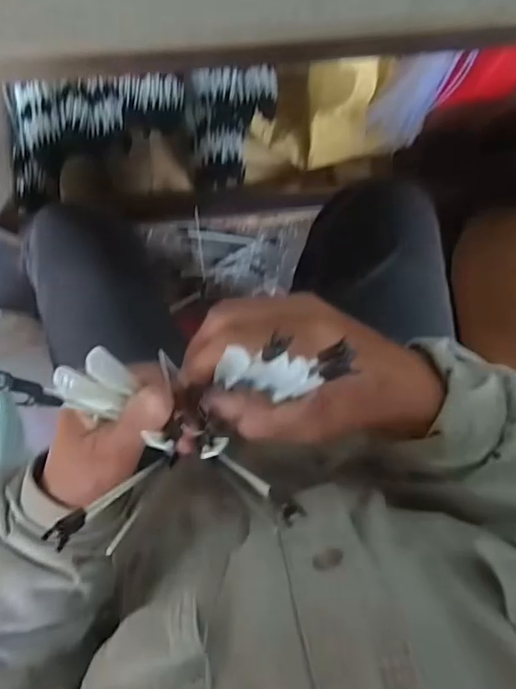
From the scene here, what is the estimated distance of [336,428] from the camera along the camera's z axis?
0.245 metres

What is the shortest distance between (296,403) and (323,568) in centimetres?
6.9

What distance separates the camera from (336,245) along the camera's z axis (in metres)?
0.583

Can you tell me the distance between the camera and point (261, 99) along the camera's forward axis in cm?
79.6

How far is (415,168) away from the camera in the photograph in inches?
45.14

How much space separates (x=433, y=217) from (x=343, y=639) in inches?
18.95

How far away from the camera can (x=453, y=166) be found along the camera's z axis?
43.75 inches

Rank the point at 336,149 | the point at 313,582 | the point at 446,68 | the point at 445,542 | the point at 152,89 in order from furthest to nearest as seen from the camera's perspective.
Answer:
the point at 336,149 > the point at 152,89 > the point at 446,68 > the point at 445,542 > the point at 313,582

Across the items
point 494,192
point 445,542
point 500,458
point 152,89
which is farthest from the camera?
point 494,192

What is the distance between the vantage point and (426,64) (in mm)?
672

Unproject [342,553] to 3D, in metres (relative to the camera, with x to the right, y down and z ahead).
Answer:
(0.035, 0.087, 0.232)

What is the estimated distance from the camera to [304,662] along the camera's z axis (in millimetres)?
185

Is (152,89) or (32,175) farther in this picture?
(32,175)

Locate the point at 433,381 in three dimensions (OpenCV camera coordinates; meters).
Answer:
(0.089, 0.017, 0.269)

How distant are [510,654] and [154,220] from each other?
905 millimetres

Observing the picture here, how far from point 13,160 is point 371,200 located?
71.1 centimetres

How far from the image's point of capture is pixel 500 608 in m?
0.205

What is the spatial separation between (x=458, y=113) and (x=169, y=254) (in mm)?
694

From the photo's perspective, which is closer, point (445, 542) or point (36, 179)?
point (445, 542)

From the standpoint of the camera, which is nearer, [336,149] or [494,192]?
[336,149]

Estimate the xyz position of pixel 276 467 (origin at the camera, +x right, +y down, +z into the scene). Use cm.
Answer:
(1.2, 8.4, 37.4)

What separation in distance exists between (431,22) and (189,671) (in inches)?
13.14

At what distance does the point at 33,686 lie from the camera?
281 millimetres
